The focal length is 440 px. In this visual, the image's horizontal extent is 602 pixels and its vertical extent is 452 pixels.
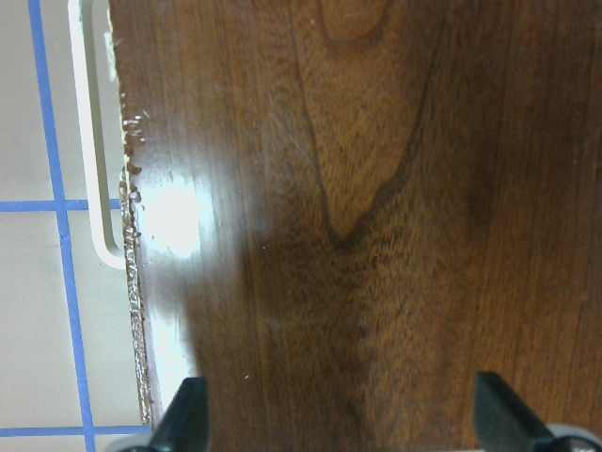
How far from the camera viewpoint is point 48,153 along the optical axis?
0.397 metres

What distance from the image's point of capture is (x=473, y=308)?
219 millimetres

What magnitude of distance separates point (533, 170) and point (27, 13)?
0.418 m

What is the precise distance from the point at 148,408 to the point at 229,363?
0.049m

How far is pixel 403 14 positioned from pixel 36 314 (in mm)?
426

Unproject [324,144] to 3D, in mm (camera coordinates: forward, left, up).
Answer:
(199, -10, 38)

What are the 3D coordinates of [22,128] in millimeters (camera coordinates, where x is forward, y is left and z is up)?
(393, 254, 90)

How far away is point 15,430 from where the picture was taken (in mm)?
449

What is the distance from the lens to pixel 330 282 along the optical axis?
212 millimetres

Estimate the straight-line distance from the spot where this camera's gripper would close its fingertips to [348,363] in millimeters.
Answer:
64

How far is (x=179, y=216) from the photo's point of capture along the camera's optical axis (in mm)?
203

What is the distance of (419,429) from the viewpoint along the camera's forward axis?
0.232m

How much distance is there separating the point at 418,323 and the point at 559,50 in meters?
0.142

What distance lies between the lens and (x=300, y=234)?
0.679ft

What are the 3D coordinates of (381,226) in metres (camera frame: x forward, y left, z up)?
(0.208, -0.037, 0.001)

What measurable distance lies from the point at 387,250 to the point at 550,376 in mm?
114

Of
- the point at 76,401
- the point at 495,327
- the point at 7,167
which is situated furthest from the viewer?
the point at 76,401

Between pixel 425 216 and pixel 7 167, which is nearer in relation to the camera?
pixel 425 216

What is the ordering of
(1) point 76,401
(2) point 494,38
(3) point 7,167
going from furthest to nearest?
(1) point 76,401
(3) point 7,167
(2) point 494,38

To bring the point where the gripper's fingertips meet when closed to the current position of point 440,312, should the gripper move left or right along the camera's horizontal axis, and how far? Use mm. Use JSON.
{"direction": "right", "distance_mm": 56}

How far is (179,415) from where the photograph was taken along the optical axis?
0.119 metres

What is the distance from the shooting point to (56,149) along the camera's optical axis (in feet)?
1.302

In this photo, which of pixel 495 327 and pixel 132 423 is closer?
pixel 495 327

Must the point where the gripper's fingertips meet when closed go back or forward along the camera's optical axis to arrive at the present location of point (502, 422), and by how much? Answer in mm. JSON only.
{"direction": "back", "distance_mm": 36}

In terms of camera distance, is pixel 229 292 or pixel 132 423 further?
pixel 132 423

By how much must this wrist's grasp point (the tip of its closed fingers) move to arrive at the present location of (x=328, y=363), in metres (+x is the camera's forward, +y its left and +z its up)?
(0.061, 0.000, -0.011)

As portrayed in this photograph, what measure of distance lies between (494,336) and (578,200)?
7.9 centimetres
